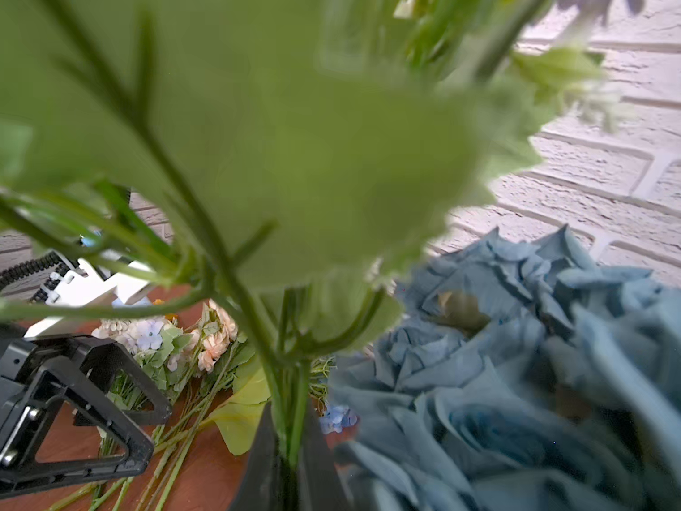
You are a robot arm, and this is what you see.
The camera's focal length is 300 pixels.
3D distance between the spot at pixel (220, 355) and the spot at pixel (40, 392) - 33.3 cm
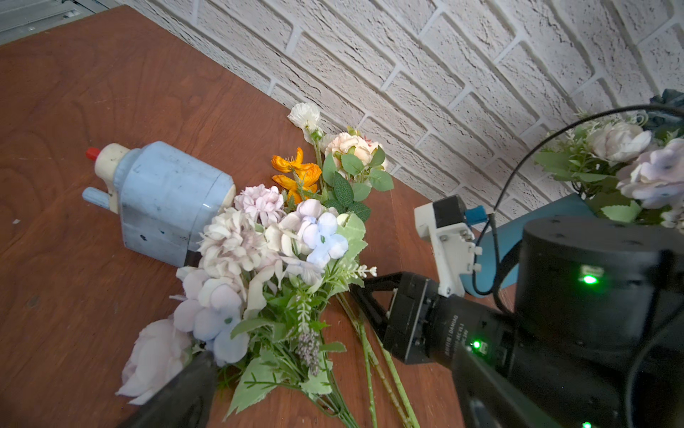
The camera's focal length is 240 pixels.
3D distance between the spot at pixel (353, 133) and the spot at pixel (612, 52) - 44.7 cm
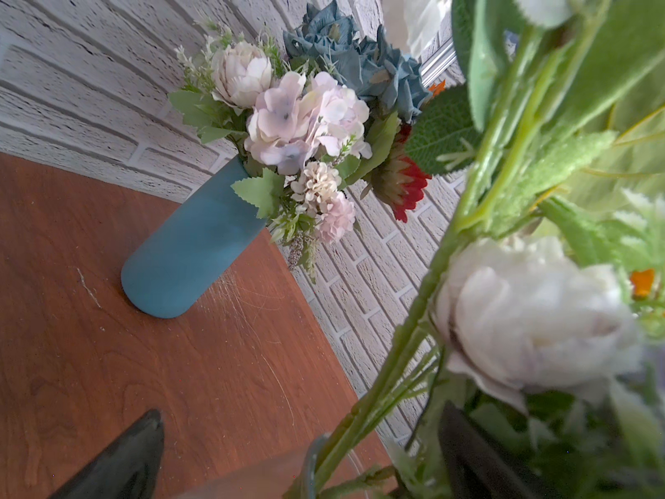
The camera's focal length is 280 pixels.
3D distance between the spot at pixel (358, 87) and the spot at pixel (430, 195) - 45.6 cm
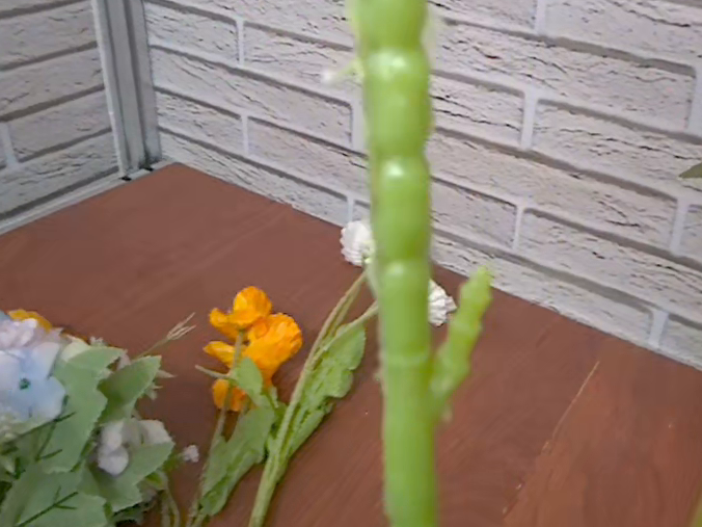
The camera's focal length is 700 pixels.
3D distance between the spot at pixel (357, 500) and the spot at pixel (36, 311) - 31.1 cm
